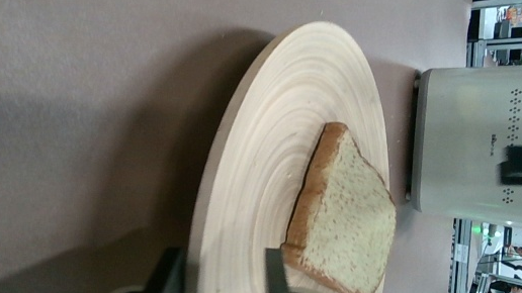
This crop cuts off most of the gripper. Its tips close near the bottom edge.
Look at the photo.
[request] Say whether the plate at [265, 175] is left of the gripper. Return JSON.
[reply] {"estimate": false}
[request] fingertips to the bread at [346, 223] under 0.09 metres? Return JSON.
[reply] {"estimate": false}
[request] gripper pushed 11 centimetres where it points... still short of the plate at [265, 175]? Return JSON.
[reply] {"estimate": false}
